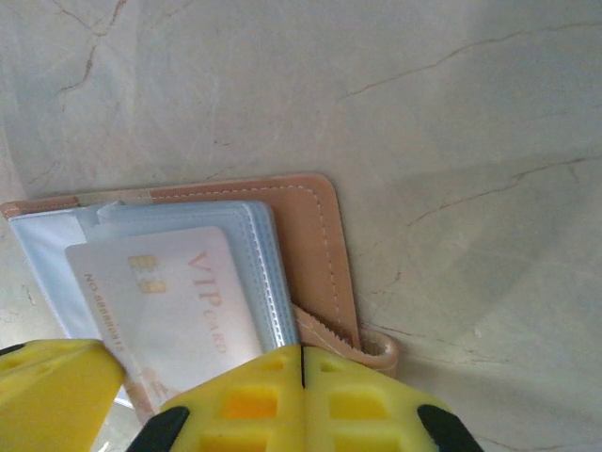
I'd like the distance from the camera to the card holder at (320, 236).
3.4 inches.
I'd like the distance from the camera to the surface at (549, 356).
2.9 inches.
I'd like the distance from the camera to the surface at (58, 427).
3.8 inches.
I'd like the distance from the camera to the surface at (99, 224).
4.3 inches.
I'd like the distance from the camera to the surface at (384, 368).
3.5 inches.
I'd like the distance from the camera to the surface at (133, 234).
3.9 inches.
